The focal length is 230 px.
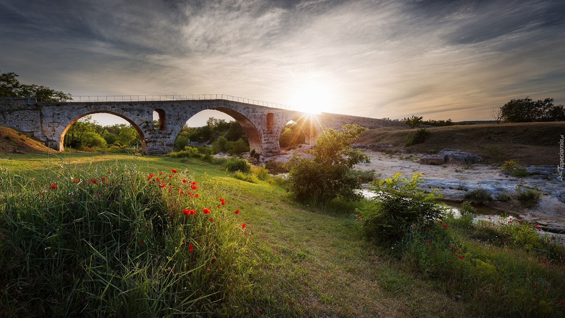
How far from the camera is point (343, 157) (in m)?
9.79

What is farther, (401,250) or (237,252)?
(401,250)

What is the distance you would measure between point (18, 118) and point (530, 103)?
197ft

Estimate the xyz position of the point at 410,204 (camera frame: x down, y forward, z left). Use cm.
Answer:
(100, 512, -283)

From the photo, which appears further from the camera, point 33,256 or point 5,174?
point 5,174

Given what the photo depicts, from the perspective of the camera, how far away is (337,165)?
9.20 m

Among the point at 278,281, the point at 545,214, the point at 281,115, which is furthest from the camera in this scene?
the point at 281,115

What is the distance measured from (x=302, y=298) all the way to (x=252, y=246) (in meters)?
1.28

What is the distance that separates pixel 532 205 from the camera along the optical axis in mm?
10117

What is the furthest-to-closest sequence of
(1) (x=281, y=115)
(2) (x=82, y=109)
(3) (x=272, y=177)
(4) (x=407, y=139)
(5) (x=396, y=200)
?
(1) (x=281, y=115)
(4) (x=407, y=139)
(2) (x=82, y=109)
(3) (x=272, y=177)
(5) (x=396, y=200)

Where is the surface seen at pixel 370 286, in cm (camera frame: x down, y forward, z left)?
(186, 337, -128)

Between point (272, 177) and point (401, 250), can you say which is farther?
point (272, 177)

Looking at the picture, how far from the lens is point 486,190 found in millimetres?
11594

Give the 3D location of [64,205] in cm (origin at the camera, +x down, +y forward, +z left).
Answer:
(53, 262, 246)

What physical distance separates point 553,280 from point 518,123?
33.9 metres

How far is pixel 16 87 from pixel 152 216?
4114cm

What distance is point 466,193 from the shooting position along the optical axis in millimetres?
11719

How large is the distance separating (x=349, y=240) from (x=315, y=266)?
178cm

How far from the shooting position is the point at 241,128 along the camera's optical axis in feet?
172

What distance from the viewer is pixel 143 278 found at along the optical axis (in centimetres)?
223

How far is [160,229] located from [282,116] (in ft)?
113

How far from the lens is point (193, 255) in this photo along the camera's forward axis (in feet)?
8.76

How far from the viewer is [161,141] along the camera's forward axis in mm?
24953
